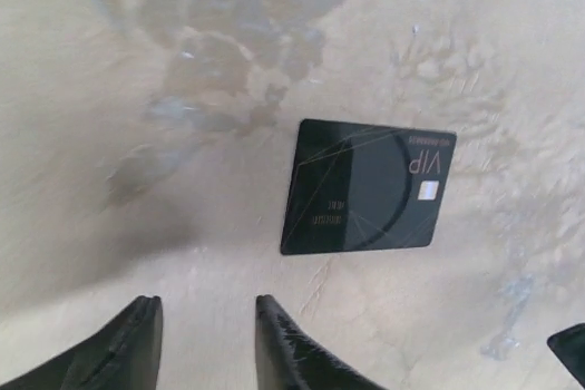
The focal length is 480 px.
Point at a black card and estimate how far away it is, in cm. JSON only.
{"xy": [371, 169], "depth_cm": 19.4}
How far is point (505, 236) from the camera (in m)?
0.249
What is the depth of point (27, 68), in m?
0.128
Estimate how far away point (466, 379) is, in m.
0.277
